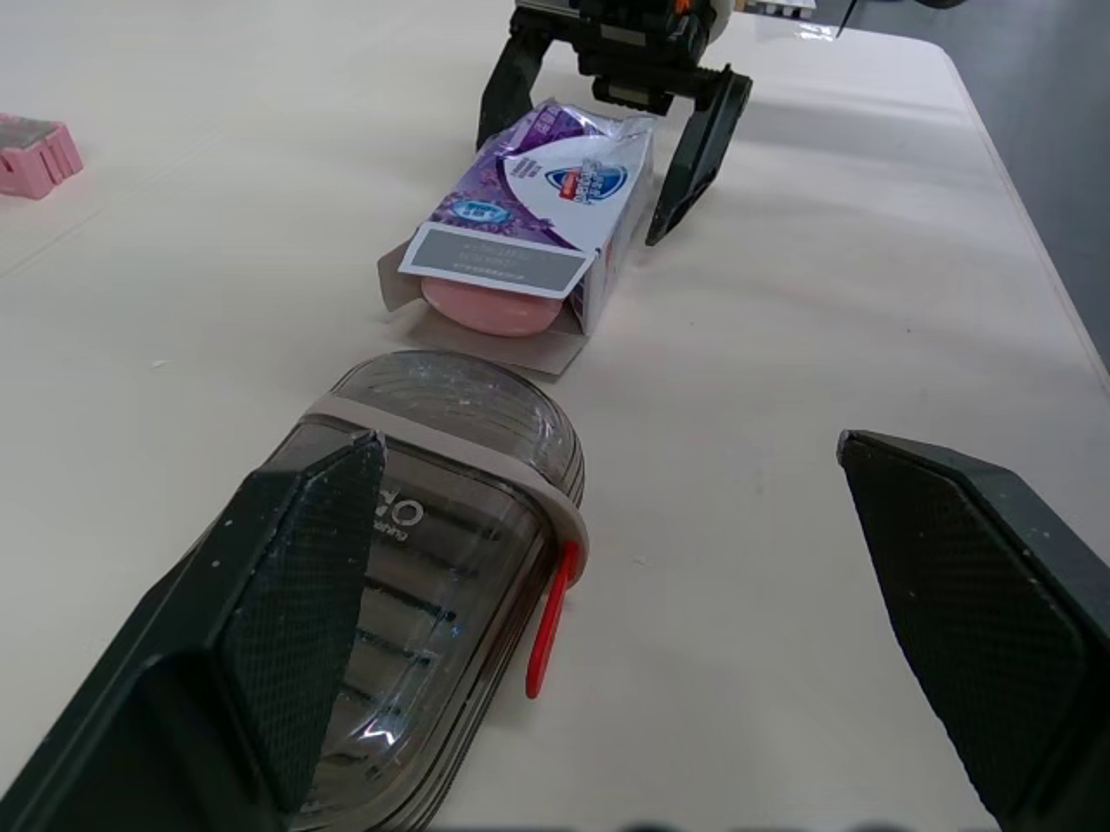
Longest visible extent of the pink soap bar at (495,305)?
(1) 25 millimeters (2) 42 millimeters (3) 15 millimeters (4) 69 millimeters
(2)

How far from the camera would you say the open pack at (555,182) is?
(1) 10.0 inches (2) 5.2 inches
(1)

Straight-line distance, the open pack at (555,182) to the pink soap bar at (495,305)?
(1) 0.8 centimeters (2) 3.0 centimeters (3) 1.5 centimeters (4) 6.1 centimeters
(4)

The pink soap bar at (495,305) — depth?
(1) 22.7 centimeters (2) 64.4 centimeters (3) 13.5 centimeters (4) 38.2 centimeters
(1)

